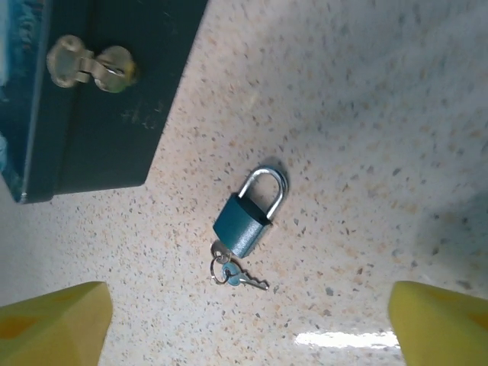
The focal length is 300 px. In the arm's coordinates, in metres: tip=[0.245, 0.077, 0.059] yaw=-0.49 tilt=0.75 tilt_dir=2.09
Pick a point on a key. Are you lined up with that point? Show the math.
Key: at (238, 276)
Where the gripper would land if lowered straight down: (320, 255)
Error right in the image ≈ -0.048 m
Error up in the image ≈ -0.020 m
Image right, in the arm's axes = (cos(yaw), sin(yaw)) = (cos(-0.49), sin(-0.49)) = (0.882, -0.471)
Image up, in the arm's axes = (-sin(yaw), cos(yaw)) = (0.471, 0.882)
Move = error right · image right + error up · image up = -0.048 · (0.882, -0.471) + (-0.020) · (0.471, 0.882) = (-0.052, 0.005) m
Goal = tip + move = (0.245, 0.077) + (-0.052, 0.005) = (0.193, 0.082) m
Distance to move = √((-0.052)² + 0.005²) = 0.052 m
Lined up (within 0.02 m)? 0.052 ≥ 0.02, so no
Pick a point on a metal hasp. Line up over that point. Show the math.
Metal hasp: at (72, 64)
Where the gripper would land if lowered straight down: (320, 255)
Error right in the image ≈ -0.085 m
Error up in the image ≈ 0.086 m
Image right, in the arm's axes = (cos(yaw), sin(yaw)) = (cos(-0.49), sin(-0.49)) = (0.882, -0.471)
Image up, in the arm's axes = (-sin(yaw), cos(yaw)) = (0.471, 0.882)
Move = error right · image right + error up · image up = -0.085 · (0.882, -0.471) + 0.086 · (0.471, 0.882) = (-0.034, 0.116) m
Goal = tip + move = (0.245, 0.077) + (-0.034, 0.116) = (0.211, 0.193) m
Distance to move = √((-0.034)² + 0.116²) = 0.121 m
Lined up before moving (within 0.02 m)? 0.121 ≥ 0.02, so no
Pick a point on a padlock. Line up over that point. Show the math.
Padlock: at (241, 223)
Where the gripper would land if lowered straight down: (320, 255)
Error right in the image ≈ -0.037 m
Error up in the image ≈ 0.012 m
Image right, in the arm's axes = (cos(yaw), sin(yaw)) = (cos(-0.49), sin(-0.49)) = (0.882, -0.471)
Image up, in the arm's axes = (-sin(yaw), cos(yaw)) = (0.471, 0.882)
Move = error right · image right + error up · image up = -0.037 · (0.882, -0.471) + 0.012 · (0.471, 0.882) = (-0.027, 0.028) m
Goal = tip + move = (0.245, 0.077) + (-0.027, 0.028) = (0.218, 0.105) m
Distance to move = √((-0.027)² + 0.028²) = 0.039 m
Lined up before moving (within 0.02 m)? 0.039 ≥ 0.02, so no
